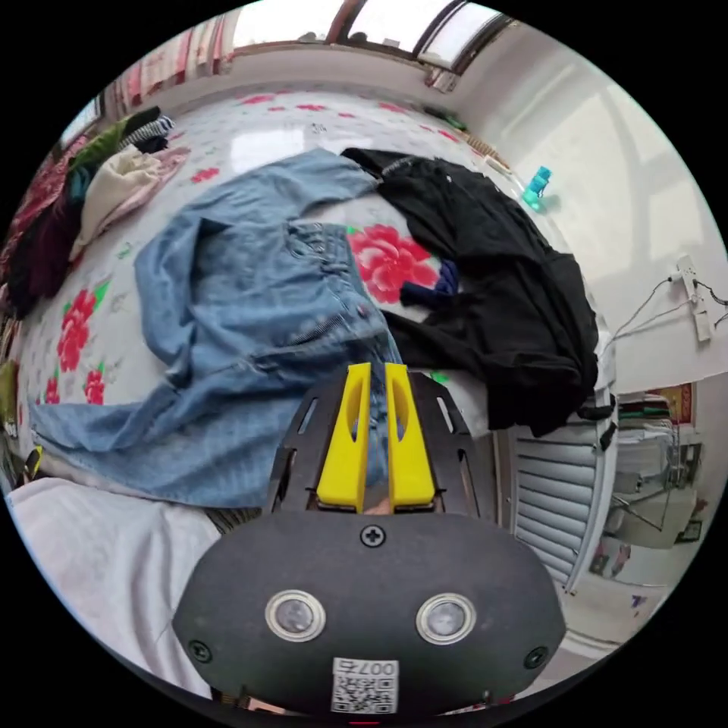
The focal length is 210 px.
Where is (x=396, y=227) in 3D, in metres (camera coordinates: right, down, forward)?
(0.086, -0.399, 0.509)

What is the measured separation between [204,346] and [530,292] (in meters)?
0.690

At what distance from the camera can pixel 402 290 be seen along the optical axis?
1.491 ft

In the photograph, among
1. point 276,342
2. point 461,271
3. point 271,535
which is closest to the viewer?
point 271,535

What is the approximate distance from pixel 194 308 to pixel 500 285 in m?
0.671

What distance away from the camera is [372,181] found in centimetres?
50.6

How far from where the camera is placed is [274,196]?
16.91 inches

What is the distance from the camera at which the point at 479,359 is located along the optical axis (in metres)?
0.426

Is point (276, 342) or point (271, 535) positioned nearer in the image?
point (271, 535)

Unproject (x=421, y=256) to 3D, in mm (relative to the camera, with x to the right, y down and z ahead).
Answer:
(148, -305, 505)

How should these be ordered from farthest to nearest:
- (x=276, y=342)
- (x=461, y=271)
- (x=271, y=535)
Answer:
1. (x=461, y=271)
2. (x=276, y=342)
3. (x=271, y=535)

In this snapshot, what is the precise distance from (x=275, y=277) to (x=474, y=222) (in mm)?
539

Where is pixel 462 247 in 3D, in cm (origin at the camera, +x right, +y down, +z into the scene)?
(25.9, -33.0, 47.4)

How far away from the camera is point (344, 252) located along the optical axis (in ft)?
1.379

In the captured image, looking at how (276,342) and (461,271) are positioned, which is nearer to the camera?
(276,342)

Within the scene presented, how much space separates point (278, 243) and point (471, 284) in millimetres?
468

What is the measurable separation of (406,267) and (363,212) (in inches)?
8.21

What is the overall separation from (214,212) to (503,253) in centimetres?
74.1

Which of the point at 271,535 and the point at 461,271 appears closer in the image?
the point at 271,535

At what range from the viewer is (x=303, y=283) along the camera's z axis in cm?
39.1

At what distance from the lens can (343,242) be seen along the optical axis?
1.378 feet

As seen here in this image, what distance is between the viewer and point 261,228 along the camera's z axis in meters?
0.375

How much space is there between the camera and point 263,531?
0.146 ft
